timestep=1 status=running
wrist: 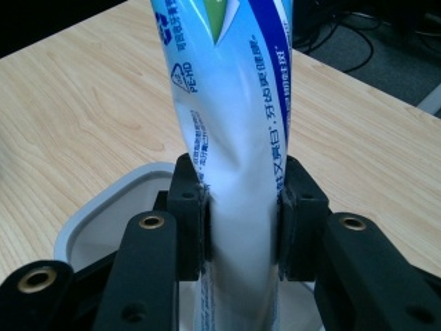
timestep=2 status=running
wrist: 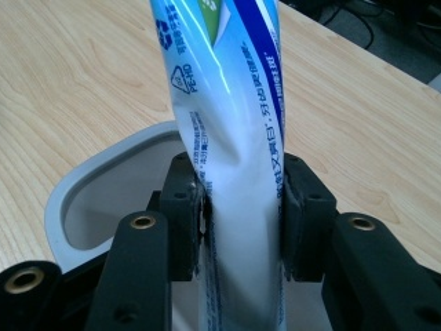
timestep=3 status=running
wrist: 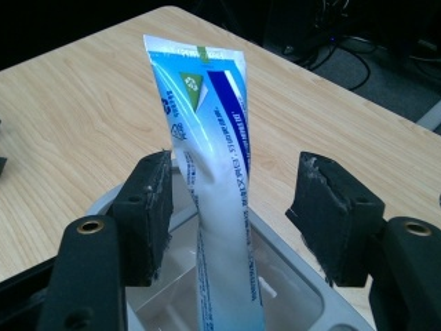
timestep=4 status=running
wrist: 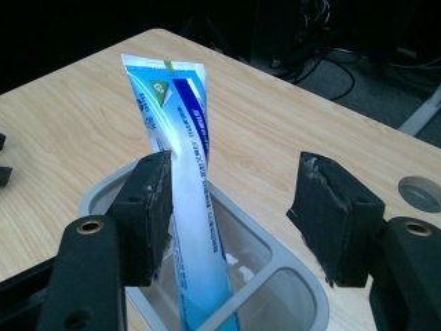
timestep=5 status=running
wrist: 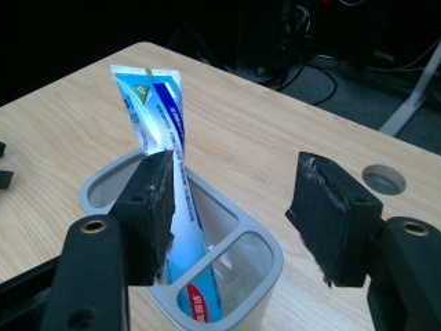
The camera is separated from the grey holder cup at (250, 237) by 197 mm.
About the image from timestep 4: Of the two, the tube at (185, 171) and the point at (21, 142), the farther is the point at (21, 142).
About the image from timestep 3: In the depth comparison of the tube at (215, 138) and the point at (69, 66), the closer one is the tube at (215, 138).
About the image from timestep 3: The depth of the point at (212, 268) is 118 mm.
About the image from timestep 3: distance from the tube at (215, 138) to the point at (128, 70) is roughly 357 mm
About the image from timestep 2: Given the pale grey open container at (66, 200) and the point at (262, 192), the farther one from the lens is the pale grey open container at (66, 200).
